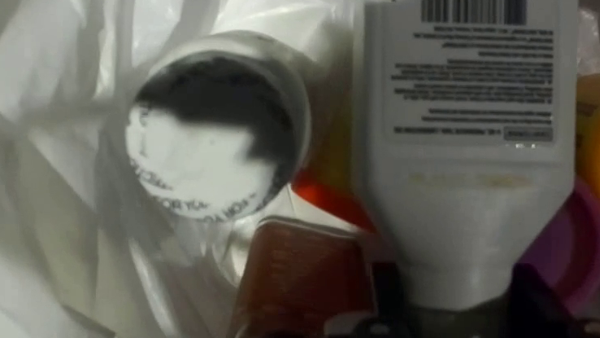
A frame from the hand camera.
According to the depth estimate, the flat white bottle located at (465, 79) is 14 centimeters from the camera.
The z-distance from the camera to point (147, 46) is 19 centimeters.
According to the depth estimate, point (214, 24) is 22 centimeters from the camera.
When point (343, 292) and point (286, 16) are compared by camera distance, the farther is point (286, 16).
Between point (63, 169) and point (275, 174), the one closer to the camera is point (275, 174).
